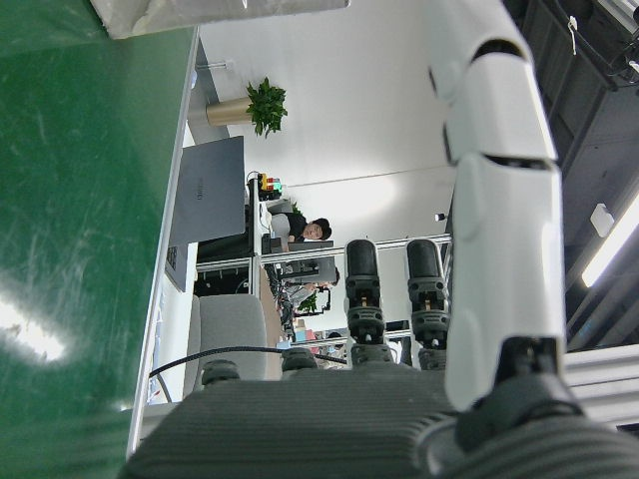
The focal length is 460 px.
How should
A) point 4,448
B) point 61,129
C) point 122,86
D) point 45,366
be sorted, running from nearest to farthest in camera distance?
point 4,448 → point 45,366 → point 61,129 → point 122,86

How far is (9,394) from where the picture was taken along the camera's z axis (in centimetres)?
17.0

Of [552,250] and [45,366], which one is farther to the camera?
[45,366]

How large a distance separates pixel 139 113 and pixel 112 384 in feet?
0.647

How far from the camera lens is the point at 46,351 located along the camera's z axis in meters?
0.196

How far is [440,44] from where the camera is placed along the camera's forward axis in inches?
4.97

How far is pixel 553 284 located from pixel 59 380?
20.2cm

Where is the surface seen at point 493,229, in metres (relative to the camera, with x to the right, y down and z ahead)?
(0.039, -0.003, 0.104)

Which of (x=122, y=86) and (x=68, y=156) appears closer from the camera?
(x=68, y=156)

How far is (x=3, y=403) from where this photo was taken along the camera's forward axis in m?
0.166

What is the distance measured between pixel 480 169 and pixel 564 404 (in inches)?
2.11

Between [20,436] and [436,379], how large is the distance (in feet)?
0.514

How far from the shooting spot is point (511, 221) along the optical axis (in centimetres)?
10.4

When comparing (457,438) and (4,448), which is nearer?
(457,438)

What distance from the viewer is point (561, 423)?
0.088 m

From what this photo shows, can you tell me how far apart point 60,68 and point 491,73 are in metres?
0.220

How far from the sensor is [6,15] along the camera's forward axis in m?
0.198

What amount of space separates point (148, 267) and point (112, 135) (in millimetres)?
93

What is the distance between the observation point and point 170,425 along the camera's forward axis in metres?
0.105

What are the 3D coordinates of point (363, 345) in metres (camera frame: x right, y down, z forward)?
(0.021, 0.049, 0.221)

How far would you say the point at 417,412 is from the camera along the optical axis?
109mm

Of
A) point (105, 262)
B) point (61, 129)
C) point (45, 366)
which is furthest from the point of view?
point (105, 262)

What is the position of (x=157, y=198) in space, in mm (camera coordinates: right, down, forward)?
(-129, -35, 364)
